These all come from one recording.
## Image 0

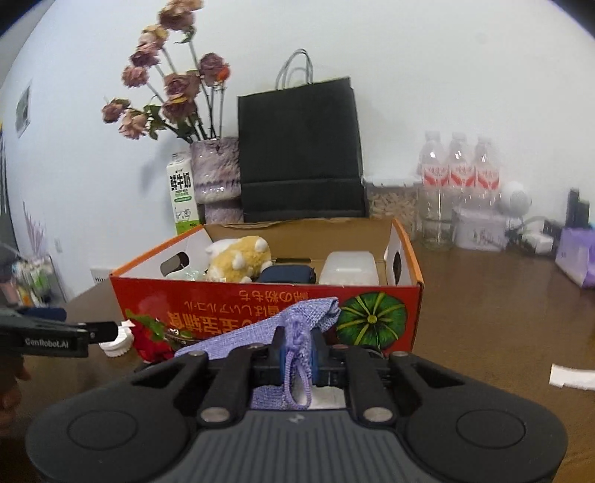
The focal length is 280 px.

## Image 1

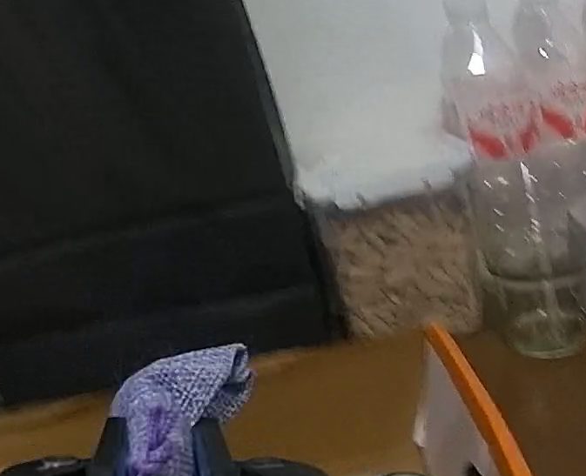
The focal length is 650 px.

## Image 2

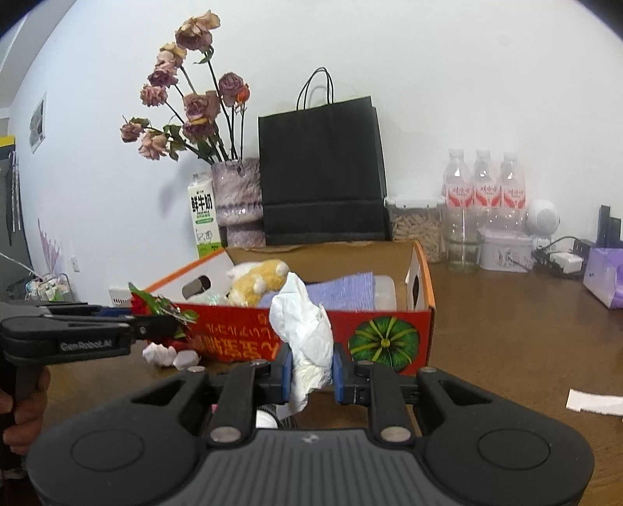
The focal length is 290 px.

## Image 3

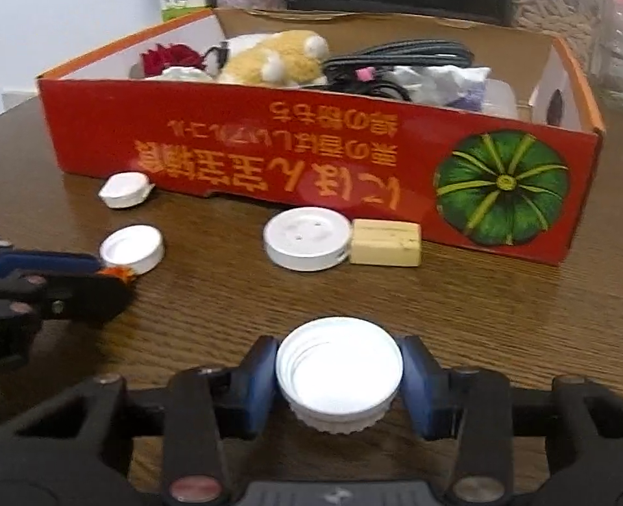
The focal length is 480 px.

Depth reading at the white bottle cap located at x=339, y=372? Around 13.4cm.
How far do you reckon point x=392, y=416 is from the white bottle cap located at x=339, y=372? Around 3.8cm.
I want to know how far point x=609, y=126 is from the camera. Around 36.4cm.
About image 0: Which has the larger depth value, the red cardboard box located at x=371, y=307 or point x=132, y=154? Point x=132, y=154.
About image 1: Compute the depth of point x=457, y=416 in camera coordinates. Around 25.7cm.
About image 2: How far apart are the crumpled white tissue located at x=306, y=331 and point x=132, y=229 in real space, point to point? Around 109.7cm.
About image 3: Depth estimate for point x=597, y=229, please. Around 24.0cm.
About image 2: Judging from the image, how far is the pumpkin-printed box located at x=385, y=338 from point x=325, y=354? Around 11.2cm.
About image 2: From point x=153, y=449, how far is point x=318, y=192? Around 55.7cm.
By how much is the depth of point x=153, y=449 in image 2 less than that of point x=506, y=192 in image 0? 40.9cm.
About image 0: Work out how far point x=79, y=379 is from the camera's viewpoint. Around 20.7cm.
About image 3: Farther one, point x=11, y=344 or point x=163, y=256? Point x=163, y=256.
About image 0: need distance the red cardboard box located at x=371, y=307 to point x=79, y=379 Around 30.2cm.
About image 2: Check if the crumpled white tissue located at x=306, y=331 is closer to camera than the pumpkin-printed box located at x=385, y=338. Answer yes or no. Yes.
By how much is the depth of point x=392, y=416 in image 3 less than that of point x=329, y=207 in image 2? 40.3cm.
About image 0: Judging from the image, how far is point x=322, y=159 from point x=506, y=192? Around 40.7cm.
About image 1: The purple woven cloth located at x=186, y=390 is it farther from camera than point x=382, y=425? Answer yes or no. No.
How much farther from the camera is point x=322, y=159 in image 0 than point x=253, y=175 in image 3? 26.1cm.
